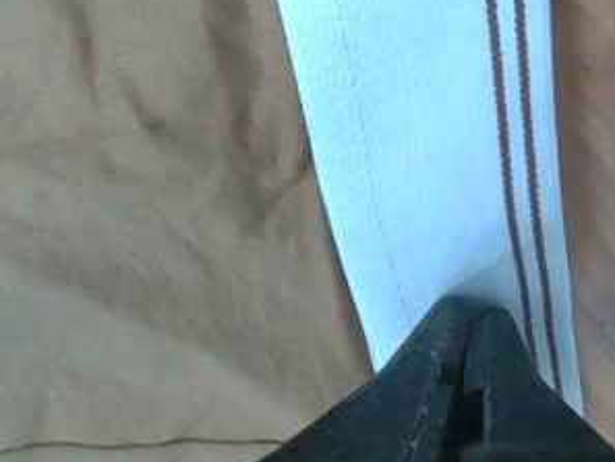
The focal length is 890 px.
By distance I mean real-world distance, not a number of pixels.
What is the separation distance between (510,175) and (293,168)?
3.4 cm

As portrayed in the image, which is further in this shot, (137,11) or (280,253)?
(280,253)

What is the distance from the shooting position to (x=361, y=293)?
0.500ft

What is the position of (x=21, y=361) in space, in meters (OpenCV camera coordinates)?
(-0.051, 0.024, 0.180)

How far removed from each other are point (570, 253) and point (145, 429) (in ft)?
0.305

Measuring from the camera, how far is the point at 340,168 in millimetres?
139

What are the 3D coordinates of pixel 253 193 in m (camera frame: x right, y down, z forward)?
(-0.008, -0.006, 0.146)

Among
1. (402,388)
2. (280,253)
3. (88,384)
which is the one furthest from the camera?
(88,384)

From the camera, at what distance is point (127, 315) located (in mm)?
167

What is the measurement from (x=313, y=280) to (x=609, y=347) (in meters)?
0.052

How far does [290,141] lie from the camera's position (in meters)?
0.138

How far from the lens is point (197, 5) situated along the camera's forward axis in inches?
5.07

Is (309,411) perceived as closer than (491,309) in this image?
No

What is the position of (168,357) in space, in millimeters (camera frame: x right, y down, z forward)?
(-24, 23, 171)

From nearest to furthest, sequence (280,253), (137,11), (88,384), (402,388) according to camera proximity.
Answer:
(402,388) → (137,11) → (280,253) → (88,384)

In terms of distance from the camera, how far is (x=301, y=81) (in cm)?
13.2

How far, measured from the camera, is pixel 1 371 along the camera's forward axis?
0.183 m

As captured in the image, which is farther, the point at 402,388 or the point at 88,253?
the point at 88,253

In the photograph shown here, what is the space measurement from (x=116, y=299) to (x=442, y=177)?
6.4cm

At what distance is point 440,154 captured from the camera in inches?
5.25

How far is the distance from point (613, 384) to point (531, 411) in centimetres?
6.7

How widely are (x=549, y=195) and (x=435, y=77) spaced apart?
1.01 inches

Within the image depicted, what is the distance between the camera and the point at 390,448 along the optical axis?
0.087m
